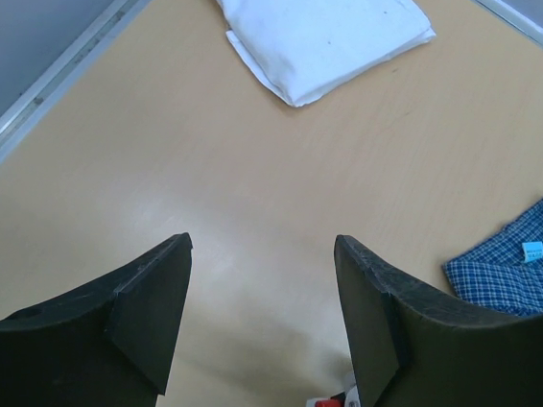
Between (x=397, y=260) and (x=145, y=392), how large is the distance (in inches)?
12.07

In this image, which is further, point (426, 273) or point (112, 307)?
point (426, 273)

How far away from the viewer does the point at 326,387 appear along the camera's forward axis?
32.2 cm

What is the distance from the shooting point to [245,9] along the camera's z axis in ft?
1.22

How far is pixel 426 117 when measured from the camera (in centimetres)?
41.5

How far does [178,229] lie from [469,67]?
39.1cm

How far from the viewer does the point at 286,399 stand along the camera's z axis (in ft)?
1.02

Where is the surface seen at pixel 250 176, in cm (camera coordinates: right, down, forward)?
(-1.9, -2.6, 35.7)

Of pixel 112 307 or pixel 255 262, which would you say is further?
pixel 255 262

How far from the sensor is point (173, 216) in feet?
1.09

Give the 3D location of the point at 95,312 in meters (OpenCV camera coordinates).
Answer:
(-0.036, 0.022, 0.076)

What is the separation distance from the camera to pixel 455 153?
1.348ft

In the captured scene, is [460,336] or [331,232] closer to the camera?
[460,336]

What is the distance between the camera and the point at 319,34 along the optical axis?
0.37 m

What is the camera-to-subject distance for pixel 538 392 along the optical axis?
4.0cm

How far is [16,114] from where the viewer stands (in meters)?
0.34

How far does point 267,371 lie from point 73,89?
30.4 cm

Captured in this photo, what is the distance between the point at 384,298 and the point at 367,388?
35 millimetres

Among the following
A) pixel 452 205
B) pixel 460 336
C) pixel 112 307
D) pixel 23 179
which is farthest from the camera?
pixel 452 205

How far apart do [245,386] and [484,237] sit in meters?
0.28

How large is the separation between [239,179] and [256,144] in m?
0.04

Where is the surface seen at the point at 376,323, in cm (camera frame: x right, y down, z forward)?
(2.6, 3.0, 9.3)

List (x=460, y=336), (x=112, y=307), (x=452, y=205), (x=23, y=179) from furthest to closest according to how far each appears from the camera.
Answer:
(x=452, y=205), (x=23, y=179), (x=112, y=307), (x=460, y=336)
